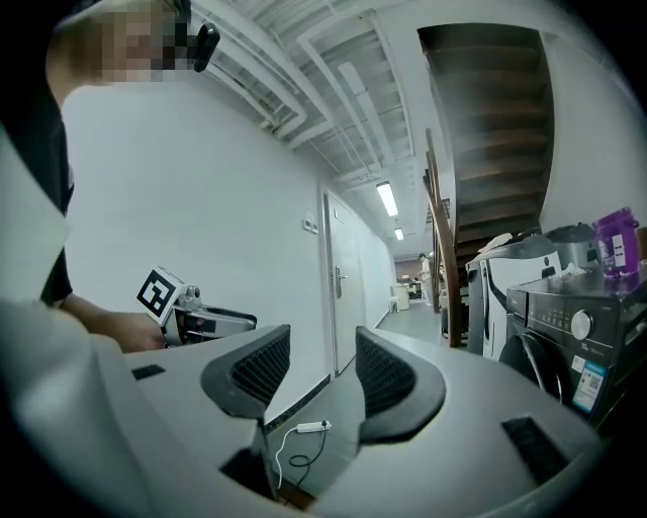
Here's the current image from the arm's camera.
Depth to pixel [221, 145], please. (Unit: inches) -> 28.0
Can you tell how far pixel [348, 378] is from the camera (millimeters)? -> 1237
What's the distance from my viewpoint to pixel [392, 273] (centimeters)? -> 444.3
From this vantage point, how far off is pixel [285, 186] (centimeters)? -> 117.0
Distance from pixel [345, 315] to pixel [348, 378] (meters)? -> 0.658
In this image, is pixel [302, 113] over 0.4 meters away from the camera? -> Yes
